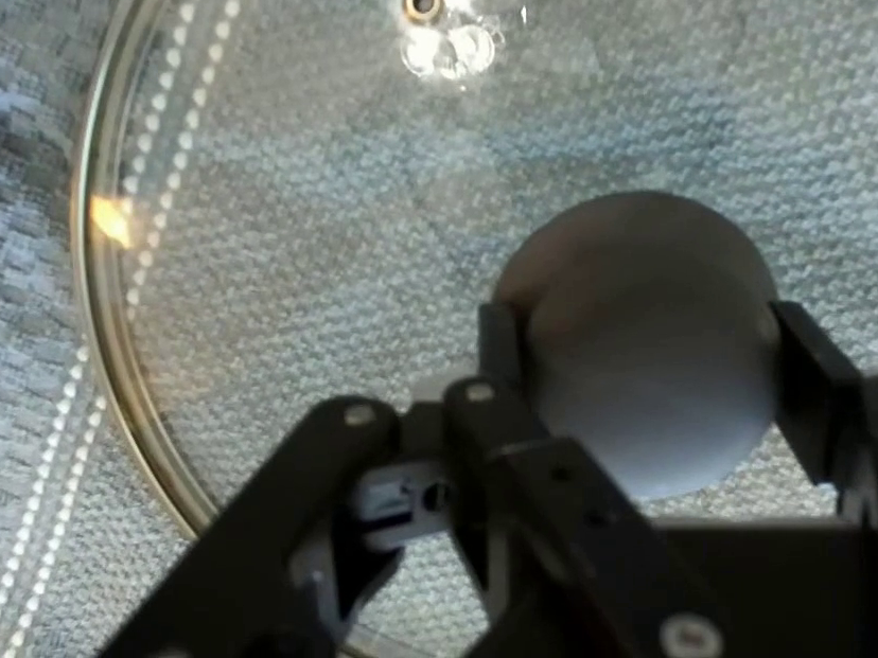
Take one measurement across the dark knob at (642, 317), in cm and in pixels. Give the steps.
Real size ≈ 6.2 cm
Endpoints: (601, 197), (700, 488)
Apparent size = √((700 - 601)² + (488 - 197)²) = 307 px
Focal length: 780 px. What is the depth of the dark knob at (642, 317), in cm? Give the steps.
Depth = focal length × real size / apparent size = 780 × 6.2 / 307 = 15.8 cm
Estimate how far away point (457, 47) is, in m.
0.180
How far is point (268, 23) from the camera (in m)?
0.179
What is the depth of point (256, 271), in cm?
19.7
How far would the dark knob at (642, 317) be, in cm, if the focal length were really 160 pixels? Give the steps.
Depth = focal length × real size / apparent size = 160 × 6.2 / 307 = 3.2 cm
